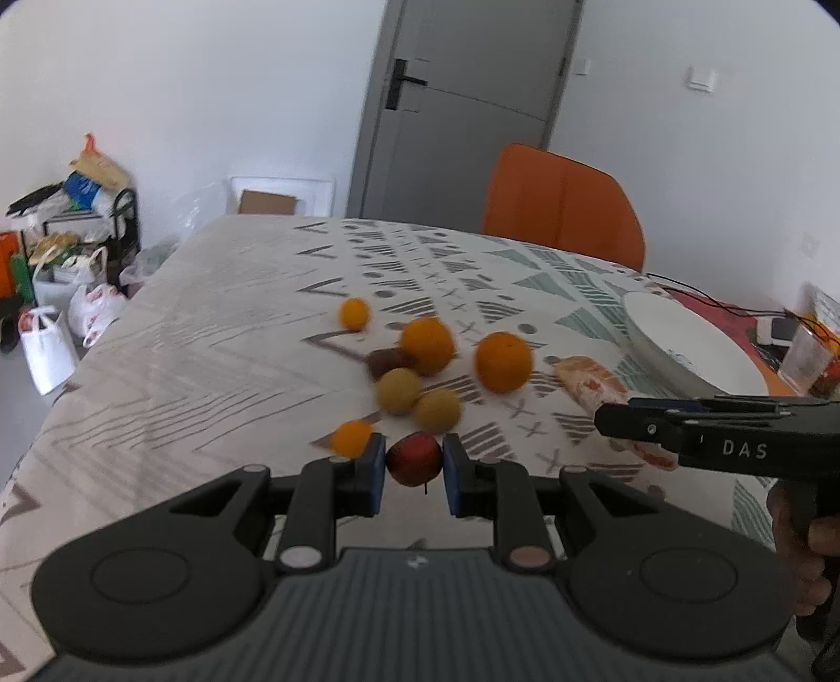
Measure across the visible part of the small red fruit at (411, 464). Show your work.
Physical span ≈ 2.1 cm
Edges: (391, 476), (441, 447)
Span in pixels = √((441 - 391)² + (476 - 447)²) = 58 px
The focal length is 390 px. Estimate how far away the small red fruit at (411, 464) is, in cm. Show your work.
Distance from the camera = focal length · physical span / span in pixels = 390 · 2.1 / 58 = 14.1 cm
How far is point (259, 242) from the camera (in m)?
0.402
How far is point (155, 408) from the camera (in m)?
0.185
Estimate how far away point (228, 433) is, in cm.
18.8
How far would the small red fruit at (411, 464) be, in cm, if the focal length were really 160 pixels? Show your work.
Distance from the camera = focal length · physical span / span in pixels = 160 · 2.1 / 58 = 5.8 cm
